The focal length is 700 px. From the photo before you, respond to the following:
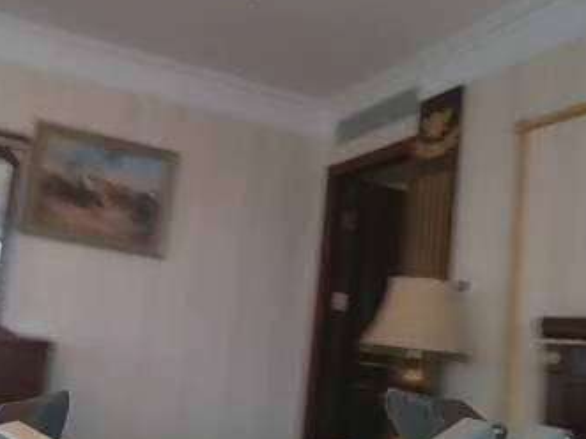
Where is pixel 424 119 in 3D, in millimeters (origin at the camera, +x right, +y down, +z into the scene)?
(629, -489, 3573)

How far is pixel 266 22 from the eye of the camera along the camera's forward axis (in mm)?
3415

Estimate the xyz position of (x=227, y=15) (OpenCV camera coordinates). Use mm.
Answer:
(-320, -980, 3370)

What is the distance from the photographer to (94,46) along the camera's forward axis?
376.4 centimetres

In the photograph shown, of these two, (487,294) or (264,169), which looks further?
(264,169)

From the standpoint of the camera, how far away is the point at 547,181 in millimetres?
2843

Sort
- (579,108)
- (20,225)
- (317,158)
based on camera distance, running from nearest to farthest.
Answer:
(579,108), (20,225), (317,158)

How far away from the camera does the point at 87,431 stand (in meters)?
3.50

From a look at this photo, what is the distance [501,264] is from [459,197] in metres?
0.42

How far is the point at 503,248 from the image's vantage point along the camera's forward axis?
9.753ft

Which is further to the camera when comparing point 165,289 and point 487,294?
point 165,289

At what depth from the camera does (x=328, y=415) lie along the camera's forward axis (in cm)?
401.7

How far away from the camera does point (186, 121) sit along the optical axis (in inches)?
156.50

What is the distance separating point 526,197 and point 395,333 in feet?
2.46

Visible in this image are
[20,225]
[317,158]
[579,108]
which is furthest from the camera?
[317,158]

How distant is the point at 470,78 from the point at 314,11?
777 millimetres

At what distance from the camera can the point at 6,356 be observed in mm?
2920

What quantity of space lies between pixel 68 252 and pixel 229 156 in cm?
109.7

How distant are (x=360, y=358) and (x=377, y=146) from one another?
1215 millimetres

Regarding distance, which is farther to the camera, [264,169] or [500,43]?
[264,169]

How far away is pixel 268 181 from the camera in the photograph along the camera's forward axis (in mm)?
4181

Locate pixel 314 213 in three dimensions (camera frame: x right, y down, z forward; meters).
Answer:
(0.117, -0.036, 4.302)

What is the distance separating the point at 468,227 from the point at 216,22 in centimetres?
154.0
